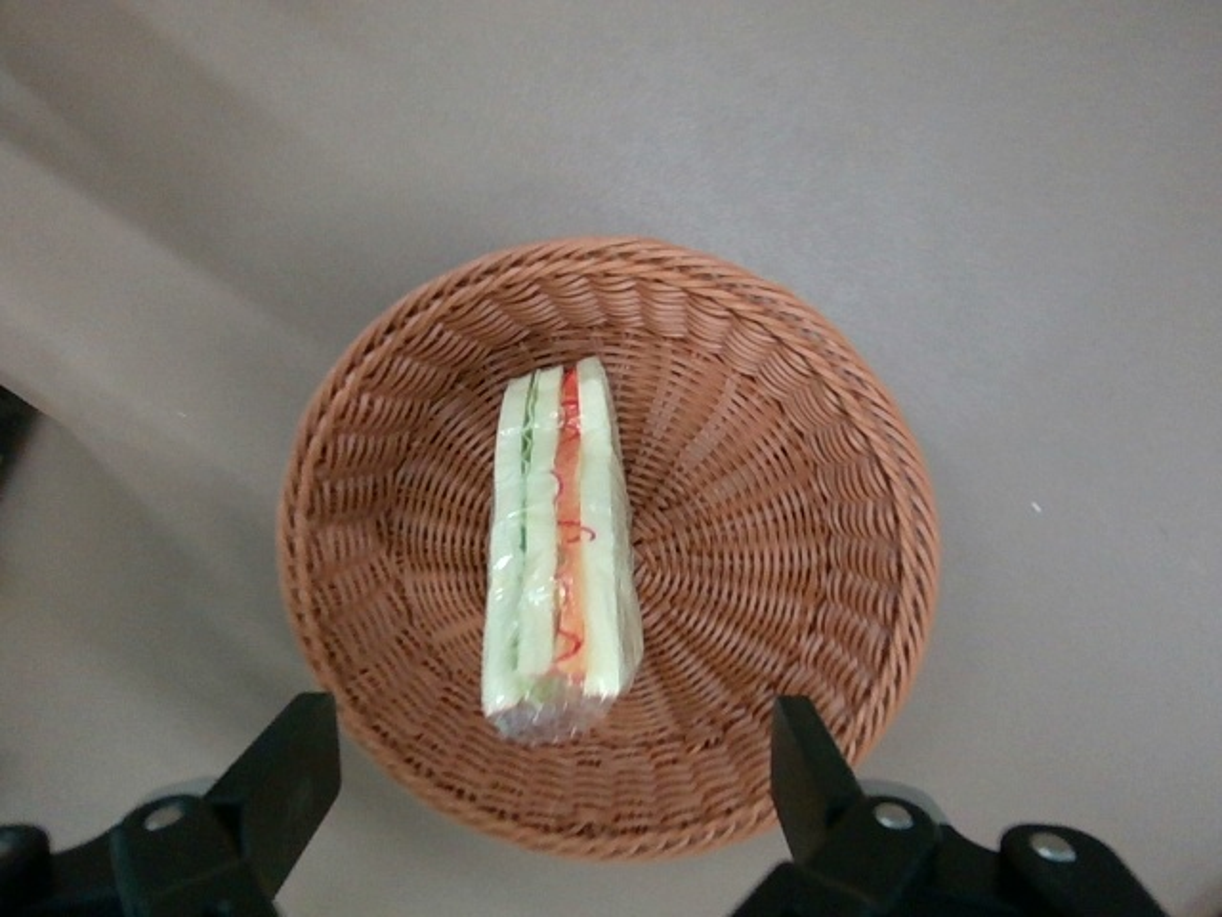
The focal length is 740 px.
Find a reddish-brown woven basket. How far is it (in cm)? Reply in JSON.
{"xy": [766, 480], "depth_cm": 35.3}
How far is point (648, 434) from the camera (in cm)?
35.1
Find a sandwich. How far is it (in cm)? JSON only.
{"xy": [558, 551], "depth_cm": 27.9}
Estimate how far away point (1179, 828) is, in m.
0.39
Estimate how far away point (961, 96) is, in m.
0.32
